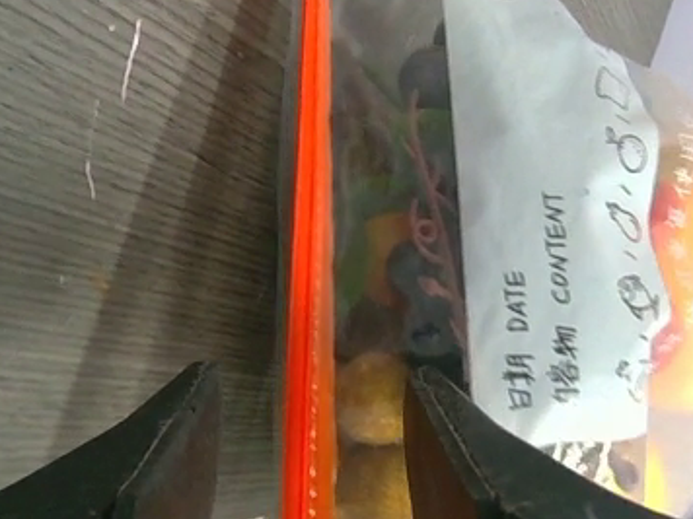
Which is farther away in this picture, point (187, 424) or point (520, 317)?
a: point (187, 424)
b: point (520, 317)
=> b: point (520, 317)
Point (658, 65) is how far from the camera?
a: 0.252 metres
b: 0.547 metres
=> b: 0.547 metres
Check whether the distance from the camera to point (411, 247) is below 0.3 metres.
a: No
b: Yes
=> b: Yes
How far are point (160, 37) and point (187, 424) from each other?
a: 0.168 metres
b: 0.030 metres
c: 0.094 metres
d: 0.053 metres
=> c: 0.094 metres
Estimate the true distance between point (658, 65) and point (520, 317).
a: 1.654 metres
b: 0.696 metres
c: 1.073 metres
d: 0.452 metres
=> d: 0.452 metres
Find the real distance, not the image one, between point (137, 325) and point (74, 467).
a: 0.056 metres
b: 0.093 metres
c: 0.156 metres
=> b: 0.093 metres
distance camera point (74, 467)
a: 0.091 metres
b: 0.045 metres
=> a: 0.091 metres
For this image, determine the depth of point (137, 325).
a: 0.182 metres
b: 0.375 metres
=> a: 0.182 metres
